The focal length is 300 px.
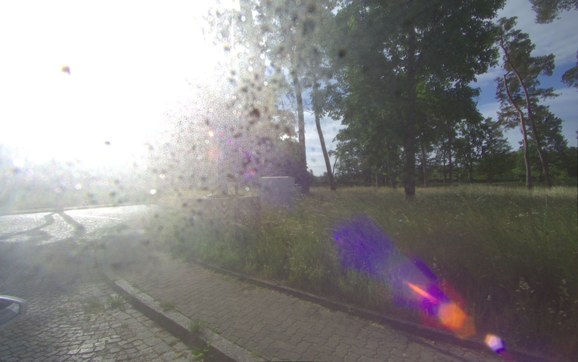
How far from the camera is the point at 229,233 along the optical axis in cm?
551

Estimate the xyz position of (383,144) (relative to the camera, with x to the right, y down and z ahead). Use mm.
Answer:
(5433, -2325, 17143)

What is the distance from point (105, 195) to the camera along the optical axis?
2565 centimetres

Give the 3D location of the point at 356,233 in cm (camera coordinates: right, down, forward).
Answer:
(106, 71, 469)

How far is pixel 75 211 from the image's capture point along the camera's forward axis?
59.7 ft

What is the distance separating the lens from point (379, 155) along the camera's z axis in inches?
687

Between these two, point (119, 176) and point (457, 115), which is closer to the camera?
point (457, 115)

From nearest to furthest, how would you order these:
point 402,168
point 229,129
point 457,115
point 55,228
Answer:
point 229,129, point 55,228, point 457,115, point 402,168

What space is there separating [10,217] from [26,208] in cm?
664

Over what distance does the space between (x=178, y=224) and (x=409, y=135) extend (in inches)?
552

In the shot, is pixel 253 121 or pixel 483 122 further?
pixel 483 122

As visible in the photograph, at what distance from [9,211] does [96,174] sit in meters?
33.5

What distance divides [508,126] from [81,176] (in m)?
71.0

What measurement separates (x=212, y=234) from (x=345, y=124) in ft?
57.5

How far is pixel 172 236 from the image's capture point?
22.7 ft

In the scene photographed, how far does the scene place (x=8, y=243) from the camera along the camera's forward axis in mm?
8056

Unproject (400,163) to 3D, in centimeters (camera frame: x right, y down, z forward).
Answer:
(708, -140, 1889)

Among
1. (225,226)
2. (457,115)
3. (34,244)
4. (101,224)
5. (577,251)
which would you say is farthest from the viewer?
(457,115)

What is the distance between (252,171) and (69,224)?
13239 mm

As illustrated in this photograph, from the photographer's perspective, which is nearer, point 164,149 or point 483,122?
point 483,122

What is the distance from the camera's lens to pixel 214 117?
7.62 metres

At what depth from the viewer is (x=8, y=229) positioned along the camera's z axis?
10719 mm

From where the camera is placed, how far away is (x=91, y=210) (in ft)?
62.8
